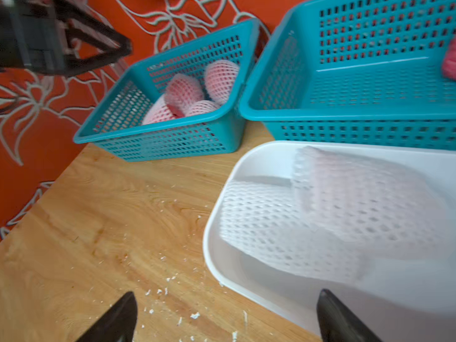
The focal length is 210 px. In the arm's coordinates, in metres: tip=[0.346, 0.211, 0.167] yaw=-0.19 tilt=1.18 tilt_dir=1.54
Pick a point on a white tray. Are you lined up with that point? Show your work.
White tray: pixel (451, 312)
Going straight down, the gripper lands at: (286, 337)
Error right in the picture ≈ 0.134 m
Error up in the picture ≈ 0.013 m
Picture right, in the arm's axes = (cos(yaw), sin(yaw)) = (cos(-0.19), sin(-0.19)) = (0.982, -0.189)
Picture up, in the arm's axes = (-sin(yaw), cos(yaw)) = (0.189, 0.982)
Move = error right × picture right + error up × picture up = 0.134 × (0.982, -0.189) + 0.013 × (0.189, 0.982) = (0.134, -0.013) m
Target = tip + move = (0.346, 0.211) + (0.134, -0.013) = (0.480, 0.198) m
Distance to move = √(0.134² + (-0.013)²) = 0.135 m
Lined up (within 0.02 m)? 0.135 ≥ 0.02, so no
